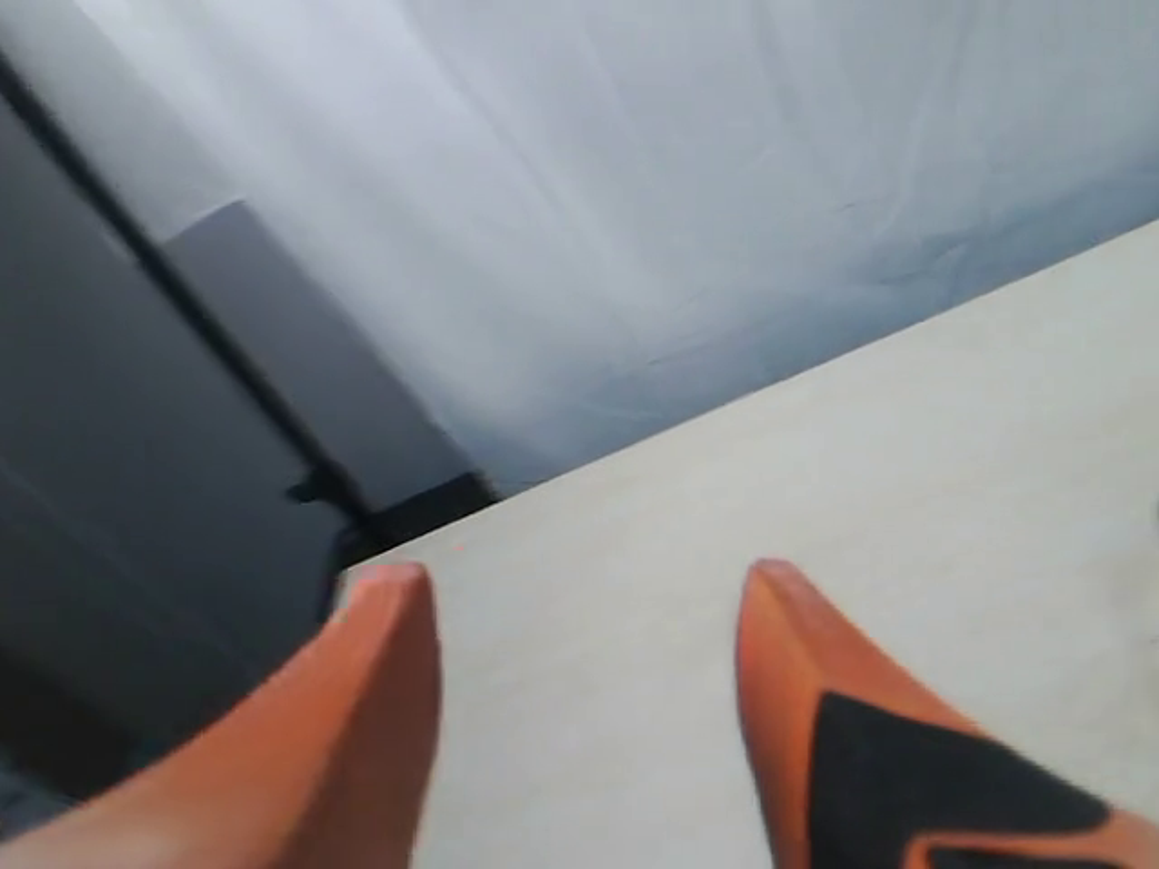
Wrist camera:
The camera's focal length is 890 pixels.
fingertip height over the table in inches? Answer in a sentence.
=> The drop is 15.8 inches.
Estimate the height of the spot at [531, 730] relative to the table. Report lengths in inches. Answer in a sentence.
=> Its height is 0.0 inches.
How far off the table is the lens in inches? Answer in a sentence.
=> The camera is at 19.3 inches.
